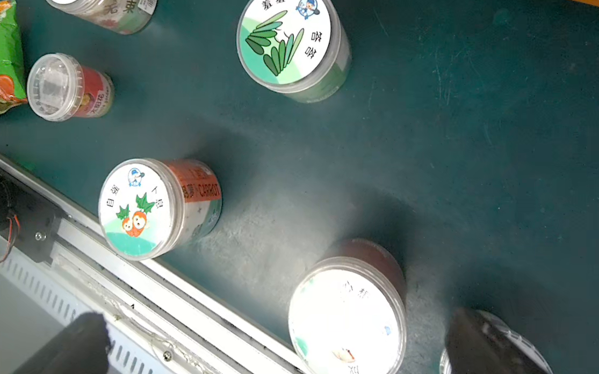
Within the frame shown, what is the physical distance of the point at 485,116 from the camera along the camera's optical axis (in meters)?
0.322

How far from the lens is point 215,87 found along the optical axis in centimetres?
38.7

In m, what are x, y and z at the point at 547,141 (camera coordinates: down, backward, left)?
(-0.038, -0.312, -0.202)

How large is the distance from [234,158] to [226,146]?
0.61 inches

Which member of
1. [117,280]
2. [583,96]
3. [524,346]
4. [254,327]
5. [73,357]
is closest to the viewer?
[73,357]

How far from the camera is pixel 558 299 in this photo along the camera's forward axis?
0.319m

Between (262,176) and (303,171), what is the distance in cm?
4.4

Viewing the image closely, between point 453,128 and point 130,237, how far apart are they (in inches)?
11.80

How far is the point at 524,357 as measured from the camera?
84mm

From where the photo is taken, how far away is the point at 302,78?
27.2cm

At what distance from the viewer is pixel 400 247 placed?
34.7 centimetres

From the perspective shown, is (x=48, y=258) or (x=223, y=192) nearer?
(x=223, y=192)

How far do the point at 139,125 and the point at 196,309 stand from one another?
0.207 m

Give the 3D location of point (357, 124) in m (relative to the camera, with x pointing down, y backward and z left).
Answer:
(-0.059, -0.350, -0.055)

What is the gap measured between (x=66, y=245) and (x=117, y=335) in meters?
0.125

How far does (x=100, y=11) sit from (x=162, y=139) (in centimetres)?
14.4

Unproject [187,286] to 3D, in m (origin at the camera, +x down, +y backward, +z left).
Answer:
(0.099, -0.408, 0.125)

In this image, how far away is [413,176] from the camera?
0.340m

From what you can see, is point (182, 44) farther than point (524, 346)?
Yes

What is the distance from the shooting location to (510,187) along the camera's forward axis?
321 millimetres

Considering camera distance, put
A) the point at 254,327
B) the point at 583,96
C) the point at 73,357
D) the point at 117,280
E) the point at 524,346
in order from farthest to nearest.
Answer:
the point at 117,280 > the point at 254,327 > the point at 583,96 > the point at 524,346 > the point at 73,357

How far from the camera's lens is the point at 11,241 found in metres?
0.458

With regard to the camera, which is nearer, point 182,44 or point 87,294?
point 182,44
